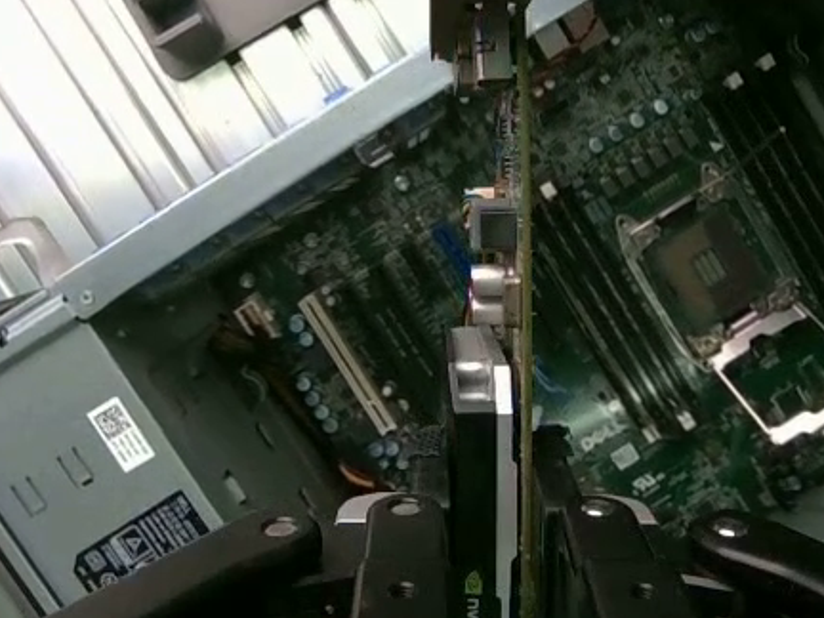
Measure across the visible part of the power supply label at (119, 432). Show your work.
Actual span ≈ 2.6 cm
Opposite edges: (102, 405), (141, 464)
Span in the image = √((141 - 102)² + (464 - 405)²) = 71 px
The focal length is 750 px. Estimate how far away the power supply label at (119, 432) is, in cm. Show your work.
Depth = focal length · actual span / span in the image = 750 · 2.6 / 71 = 27.5 cm
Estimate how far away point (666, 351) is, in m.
0.421
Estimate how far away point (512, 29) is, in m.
0.141
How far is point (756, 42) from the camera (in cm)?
41.0
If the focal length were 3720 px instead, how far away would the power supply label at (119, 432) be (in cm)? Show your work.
Depth = focal length · actual span / span in the image = 3720 · 2.6 / 71 = 136.2 cm
